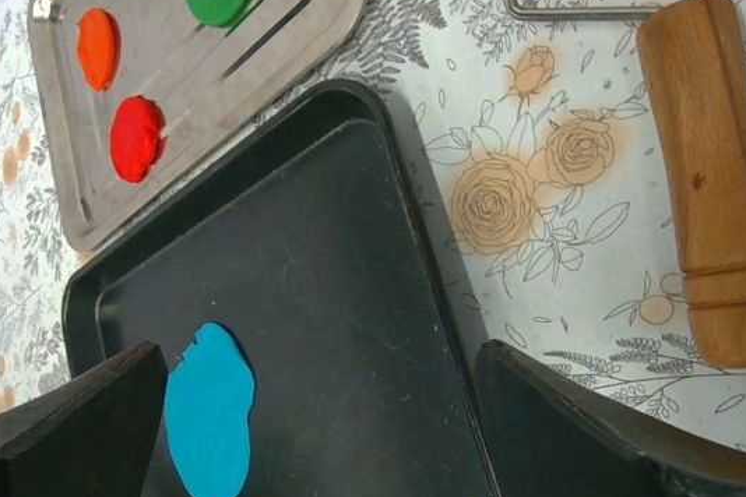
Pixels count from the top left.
I need to line up with the rolling pin at [738, 285]. How far sideways? Answer in a sentence.
Answer: Relative to the jaws, the side-to-side position of the rolling pin at [738, 285] is 126 mm to the right.
How far should the end effector advance along its axis to be level with the rolling pin at [738, 285]? Answer in a sentence.
Answer: The axial distance from the jaws to the rolling pin at [738, 285] is 32 mm.
